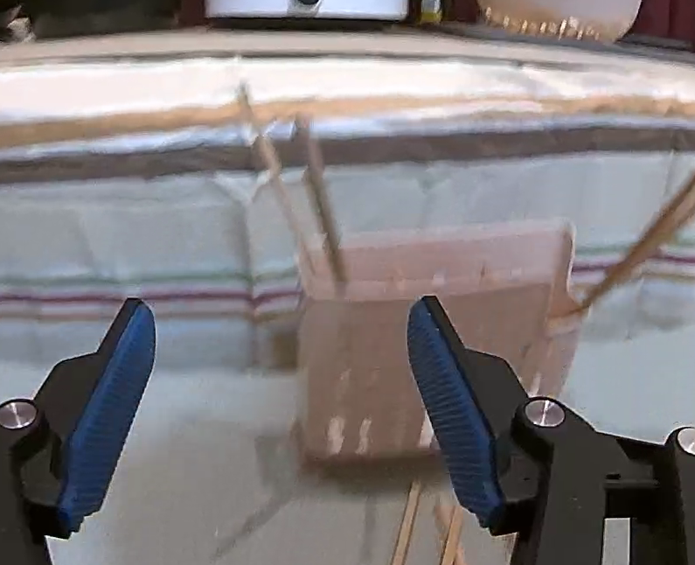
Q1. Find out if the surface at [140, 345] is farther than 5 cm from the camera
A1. Yes

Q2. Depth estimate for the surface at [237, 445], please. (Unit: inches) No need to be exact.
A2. Its depth is about 14 in.

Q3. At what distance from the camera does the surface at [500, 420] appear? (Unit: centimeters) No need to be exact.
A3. Depth: 9 cm.

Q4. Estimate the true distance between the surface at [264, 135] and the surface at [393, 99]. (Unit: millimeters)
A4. Straight line: 117 mm.

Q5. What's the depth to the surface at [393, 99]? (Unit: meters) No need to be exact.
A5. 0.45 m, roughly.

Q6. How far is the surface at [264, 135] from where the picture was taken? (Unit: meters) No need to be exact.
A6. Somewhere near 0.43 m.

